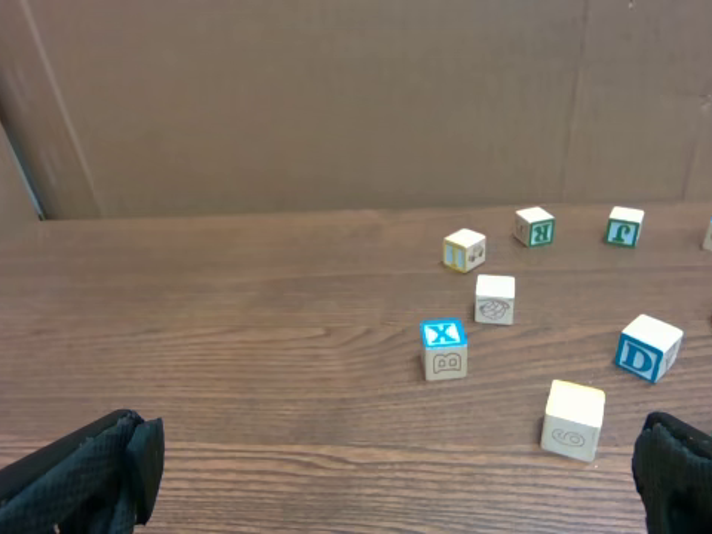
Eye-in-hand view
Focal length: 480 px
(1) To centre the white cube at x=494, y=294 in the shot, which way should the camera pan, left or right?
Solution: right
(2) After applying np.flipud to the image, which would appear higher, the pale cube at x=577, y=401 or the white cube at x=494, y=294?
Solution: the pale cube
